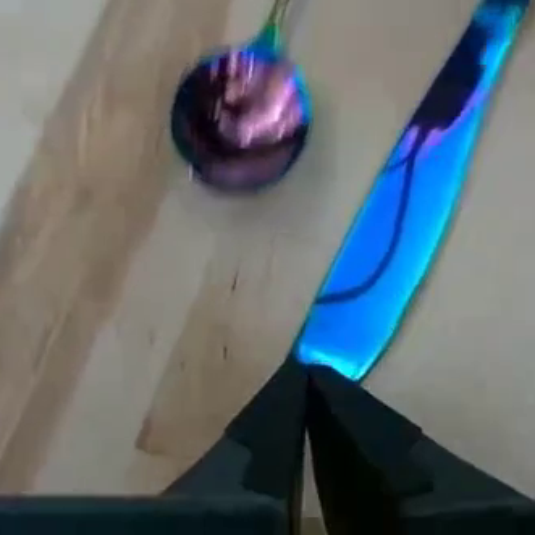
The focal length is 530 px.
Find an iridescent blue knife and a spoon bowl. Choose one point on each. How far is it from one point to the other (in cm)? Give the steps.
Iridescent blue knife: at (409, 210), depth ≈ 12.0 cm
Spoon bowl: at (241, 115), depth ≈ 11.2 cm
Offset across the image ≈ 4.3 cm
Depth offset = 12.0 − 11.2 = 0.8 cm
Distance = √(offset across the image² + depth offset²) = √(4.3² + 0.8²) = 4.4 cm
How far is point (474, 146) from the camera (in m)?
0.125
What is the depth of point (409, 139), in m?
0.123
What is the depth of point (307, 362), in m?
0.113
